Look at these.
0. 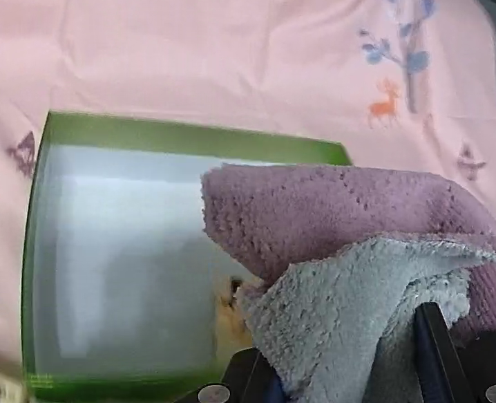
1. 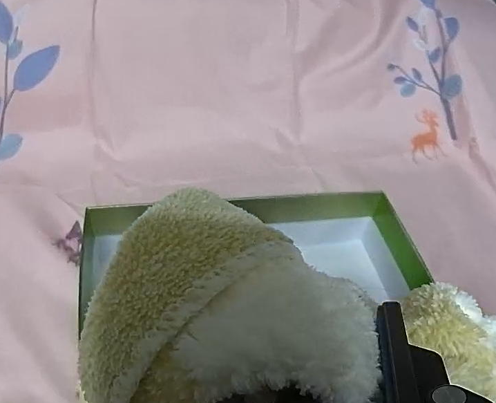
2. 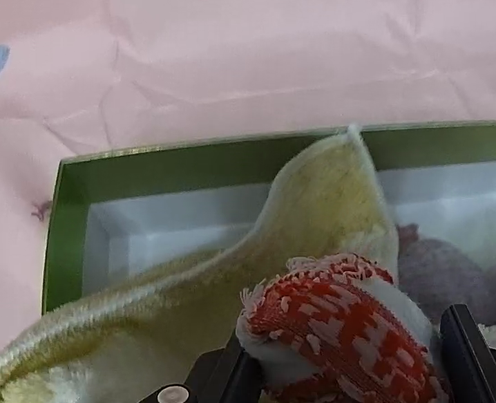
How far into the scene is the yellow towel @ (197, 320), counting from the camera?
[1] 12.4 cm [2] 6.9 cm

[1] 12.4 cm

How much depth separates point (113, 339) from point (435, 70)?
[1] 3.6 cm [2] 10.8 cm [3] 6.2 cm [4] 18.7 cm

[4] 18.7 cm

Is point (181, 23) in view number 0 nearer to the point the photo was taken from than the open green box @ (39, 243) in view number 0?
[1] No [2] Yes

[1] No

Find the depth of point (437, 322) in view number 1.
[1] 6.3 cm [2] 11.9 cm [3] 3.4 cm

[2] 11.9 cm

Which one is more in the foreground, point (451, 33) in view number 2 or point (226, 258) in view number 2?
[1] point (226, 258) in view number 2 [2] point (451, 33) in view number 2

[1] point (226, 258) in view number 2

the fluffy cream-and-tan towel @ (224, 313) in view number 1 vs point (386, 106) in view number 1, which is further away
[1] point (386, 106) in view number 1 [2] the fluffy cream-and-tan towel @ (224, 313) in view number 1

[1] point (386, 106) in view number 1

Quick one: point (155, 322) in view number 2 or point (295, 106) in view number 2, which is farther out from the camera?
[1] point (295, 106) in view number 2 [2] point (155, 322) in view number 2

[1] point (295, 106) in view number 2

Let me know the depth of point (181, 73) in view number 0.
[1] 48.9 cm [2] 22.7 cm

[1] 48.9 cm

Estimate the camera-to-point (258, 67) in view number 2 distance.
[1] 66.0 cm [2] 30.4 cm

[2] 30.4 cm

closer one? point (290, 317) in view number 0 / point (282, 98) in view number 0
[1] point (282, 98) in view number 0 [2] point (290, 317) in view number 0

[2] point (290, 317) in view number 0

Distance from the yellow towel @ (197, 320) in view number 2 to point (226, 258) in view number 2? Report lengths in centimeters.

2.2 cm

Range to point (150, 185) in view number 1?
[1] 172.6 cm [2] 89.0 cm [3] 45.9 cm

[3] 45.9 cm

